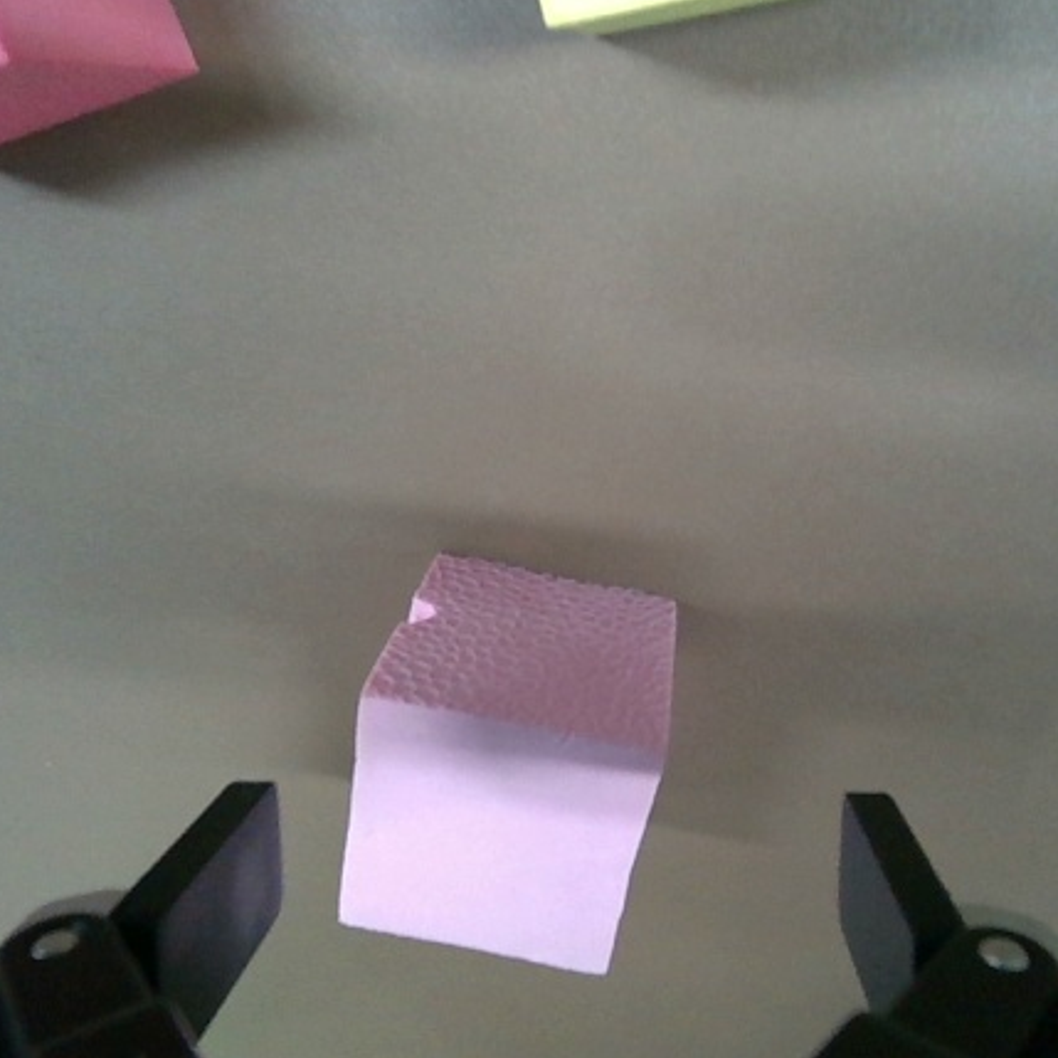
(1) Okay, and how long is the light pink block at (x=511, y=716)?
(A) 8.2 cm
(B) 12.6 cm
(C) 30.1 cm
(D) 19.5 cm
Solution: (A)
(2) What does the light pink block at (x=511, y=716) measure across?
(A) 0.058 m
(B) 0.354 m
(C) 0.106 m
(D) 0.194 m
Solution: (A)
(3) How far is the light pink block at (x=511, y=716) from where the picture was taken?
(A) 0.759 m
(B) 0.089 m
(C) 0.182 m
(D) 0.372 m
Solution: (C)
